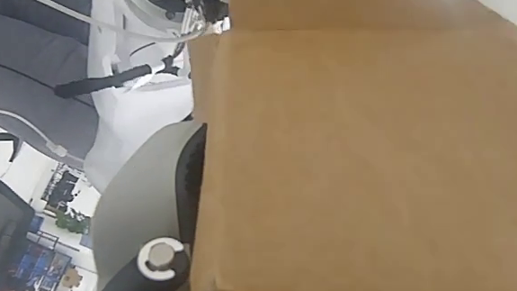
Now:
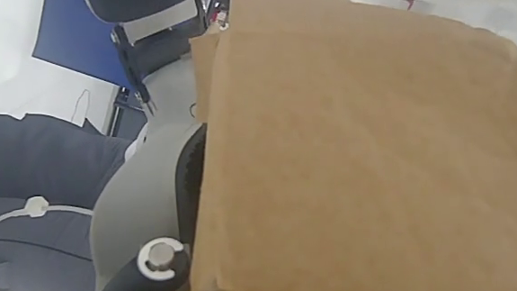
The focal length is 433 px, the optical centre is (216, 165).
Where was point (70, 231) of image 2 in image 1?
[43, 57]
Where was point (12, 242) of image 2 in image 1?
out of view
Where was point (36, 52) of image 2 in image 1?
out of view
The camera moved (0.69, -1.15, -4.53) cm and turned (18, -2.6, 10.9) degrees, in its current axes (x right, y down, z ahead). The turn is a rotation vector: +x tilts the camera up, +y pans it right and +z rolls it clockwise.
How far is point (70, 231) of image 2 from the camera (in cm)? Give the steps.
In image 1: (43, 57)
Lens distortion: small
Corrected for the turn = (43, 57) rotated by (-18, 2.6, -10.9) degrees = (64, 227)
Parallax in x = 64 - 70 = -6 px, too small to triangulate
Depth by eye ~ 76.9 cm
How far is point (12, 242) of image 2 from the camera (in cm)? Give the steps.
In image 1: out of view, so can't triangulate
Depth by eye ~ 74.2 cm
